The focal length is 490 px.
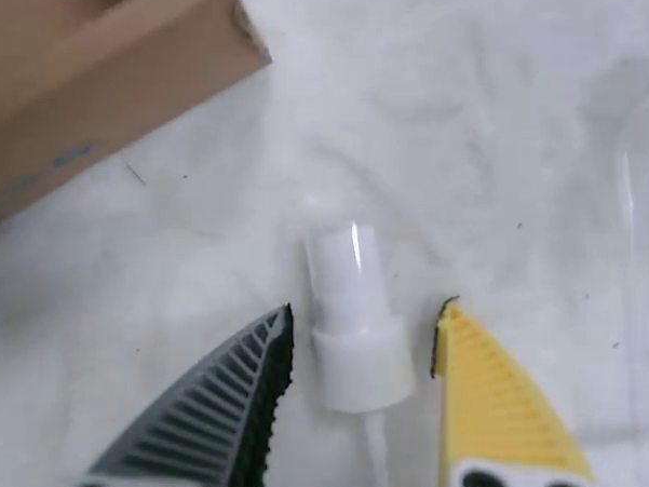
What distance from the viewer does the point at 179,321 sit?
0.451 feet

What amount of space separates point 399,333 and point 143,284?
0.234 feet

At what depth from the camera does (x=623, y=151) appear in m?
0.12

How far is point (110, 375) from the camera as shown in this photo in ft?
0.46

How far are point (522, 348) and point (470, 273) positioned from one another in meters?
0.03

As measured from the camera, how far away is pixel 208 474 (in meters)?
0.08

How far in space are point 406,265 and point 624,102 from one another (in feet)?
0.22

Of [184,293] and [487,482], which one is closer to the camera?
[487,482]

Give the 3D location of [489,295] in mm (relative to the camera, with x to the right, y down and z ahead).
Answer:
(45, 14, 132)

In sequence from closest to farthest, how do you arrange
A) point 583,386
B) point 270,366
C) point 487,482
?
point 487,482 → point 270,366 → point 583,386

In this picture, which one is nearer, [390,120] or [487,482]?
[487,482]

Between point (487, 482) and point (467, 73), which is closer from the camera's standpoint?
point (487, 482)

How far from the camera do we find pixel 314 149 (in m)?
0.13

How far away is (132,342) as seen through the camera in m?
0.14

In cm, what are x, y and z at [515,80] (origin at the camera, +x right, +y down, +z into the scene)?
(4.7, -4.0, 11.9)

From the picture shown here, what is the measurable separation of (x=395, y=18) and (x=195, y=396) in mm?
98

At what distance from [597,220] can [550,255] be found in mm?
15

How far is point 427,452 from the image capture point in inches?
5.49

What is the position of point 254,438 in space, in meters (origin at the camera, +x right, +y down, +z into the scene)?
(-0.013, 0.036, 0.090)

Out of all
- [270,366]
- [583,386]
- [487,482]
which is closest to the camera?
[487,482]

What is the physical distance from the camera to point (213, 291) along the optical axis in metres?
0.14

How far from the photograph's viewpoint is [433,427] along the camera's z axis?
13.9 centimetres

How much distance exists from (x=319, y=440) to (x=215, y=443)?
2.42 inches
